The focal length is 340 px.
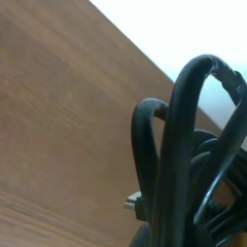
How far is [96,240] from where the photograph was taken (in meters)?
0.583

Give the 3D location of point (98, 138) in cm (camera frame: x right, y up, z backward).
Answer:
(-4.2, -2.7, -62.1)

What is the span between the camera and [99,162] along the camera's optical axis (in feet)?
2.014

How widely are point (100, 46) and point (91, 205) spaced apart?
11.67 inches

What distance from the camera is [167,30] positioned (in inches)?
26.50

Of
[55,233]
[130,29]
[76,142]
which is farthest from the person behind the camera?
[130,29]

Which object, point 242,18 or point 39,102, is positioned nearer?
point 39,102

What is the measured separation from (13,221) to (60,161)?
11.3 centimetres

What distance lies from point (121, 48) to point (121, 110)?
134mm

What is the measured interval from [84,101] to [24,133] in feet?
0.430

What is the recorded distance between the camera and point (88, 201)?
585 mm

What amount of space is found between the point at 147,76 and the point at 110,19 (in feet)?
0.479

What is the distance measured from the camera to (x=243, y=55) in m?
0.674

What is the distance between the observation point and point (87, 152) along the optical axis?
59.8cm

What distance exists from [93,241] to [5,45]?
1.110 feet

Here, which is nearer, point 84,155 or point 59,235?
point 59,235

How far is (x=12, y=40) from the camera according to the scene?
532 mm

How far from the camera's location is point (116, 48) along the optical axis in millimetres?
690

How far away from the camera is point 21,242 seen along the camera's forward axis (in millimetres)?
492

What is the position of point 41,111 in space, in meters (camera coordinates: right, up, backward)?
(-0.123, 0.018, -0.547)

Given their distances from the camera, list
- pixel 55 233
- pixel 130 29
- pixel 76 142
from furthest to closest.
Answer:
pixel 130 29, pixel 76 142, pixel 55 233

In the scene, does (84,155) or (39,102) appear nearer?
(39,102)

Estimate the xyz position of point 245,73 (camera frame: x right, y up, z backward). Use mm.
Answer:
(275, 113, -721)
